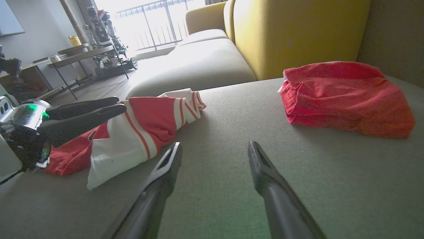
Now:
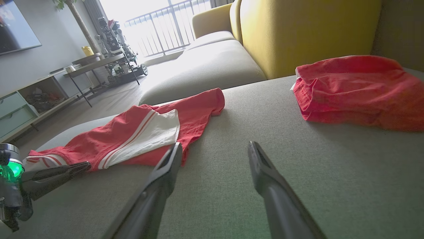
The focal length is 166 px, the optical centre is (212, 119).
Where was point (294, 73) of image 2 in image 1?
[282, 76]
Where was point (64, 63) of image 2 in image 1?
[49, 53]
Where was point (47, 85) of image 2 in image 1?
[29, 75]
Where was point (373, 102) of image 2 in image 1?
[354, 108]
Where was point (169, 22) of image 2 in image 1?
[161, 16]
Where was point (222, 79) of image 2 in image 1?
[213, 77]
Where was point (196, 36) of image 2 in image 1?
[189, 32]
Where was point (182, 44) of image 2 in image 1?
[174, 40]
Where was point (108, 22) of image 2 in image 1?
[97, 12]
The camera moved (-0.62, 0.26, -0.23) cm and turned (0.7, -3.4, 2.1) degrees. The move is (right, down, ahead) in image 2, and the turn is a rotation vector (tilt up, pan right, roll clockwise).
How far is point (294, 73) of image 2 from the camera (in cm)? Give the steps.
Match in image 1: (282, 76)
Lens distortion: small
With the camera's turn undone = (282, 76) rotated by (-0.7, 3.4, -2.1) degrees = (292, 74)
Parallax in x = 292 - 294 = -2 px, too small to triangulate
Depth by eye ~ 56.3 cm
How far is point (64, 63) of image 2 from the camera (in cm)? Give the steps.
Match in image 1: (49, 53)
Lens distortion: too large to triangulate
Depth by eye ~ 251.4 cm
